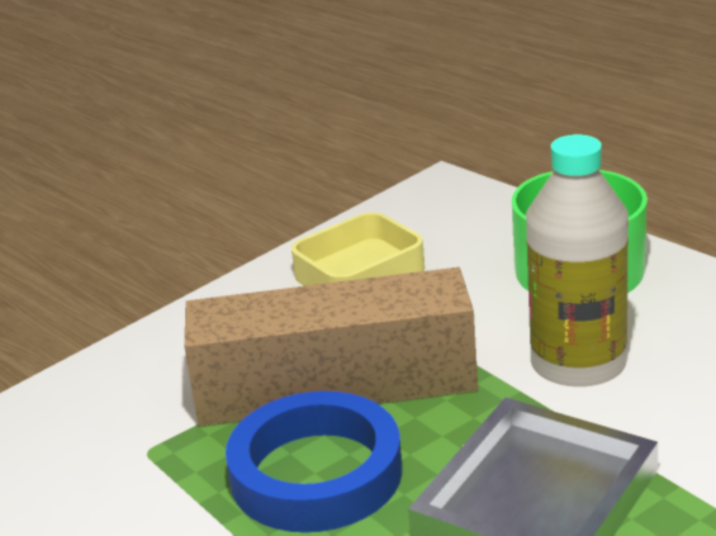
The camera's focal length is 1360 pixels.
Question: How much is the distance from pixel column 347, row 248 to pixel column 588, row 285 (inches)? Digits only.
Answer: 10.3

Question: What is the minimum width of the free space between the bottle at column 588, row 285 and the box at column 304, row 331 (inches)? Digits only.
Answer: 1.6

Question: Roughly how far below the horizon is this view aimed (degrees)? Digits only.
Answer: 30

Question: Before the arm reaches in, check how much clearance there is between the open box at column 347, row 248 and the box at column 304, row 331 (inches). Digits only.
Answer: 2.7

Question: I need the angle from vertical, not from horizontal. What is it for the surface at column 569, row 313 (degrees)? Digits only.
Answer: 0

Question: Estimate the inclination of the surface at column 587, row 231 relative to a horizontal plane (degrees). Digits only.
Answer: 59

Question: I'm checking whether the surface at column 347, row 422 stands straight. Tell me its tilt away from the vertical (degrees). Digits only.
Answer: 0

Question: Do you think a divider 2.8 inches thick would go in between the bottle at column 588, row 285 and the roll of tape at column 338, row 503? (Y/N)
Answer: Y

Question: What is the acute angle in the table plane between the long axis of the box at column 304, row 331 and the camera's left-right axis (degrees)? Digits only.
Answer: 5

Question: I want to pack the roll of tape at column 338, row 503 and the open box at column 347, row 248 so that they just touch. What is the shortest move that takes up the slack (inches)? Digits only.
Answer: 5.4

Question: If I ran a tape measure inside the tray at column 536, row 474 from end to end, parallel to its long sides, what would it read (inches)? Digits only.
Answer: 3.9

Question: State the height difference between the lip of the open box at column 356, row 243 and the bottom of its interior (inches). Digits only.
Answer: 0.9

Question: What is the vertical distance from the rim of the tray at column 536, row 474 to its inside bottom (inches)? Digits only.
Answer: 0.5

